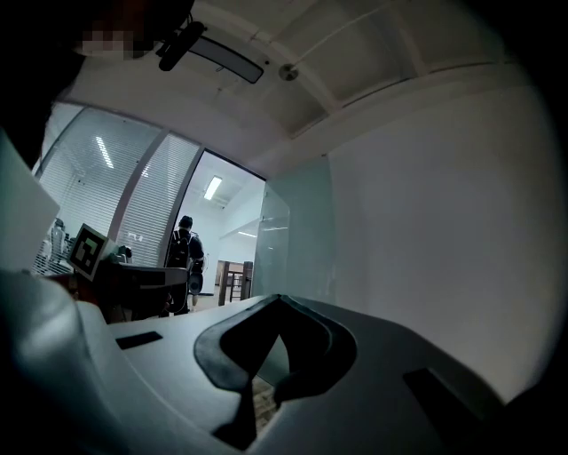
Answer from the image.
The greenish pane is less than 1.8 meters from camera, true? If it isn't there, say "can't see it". Yes
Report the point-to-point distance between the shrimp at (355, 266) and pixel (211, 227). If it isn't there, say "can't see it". can't see it
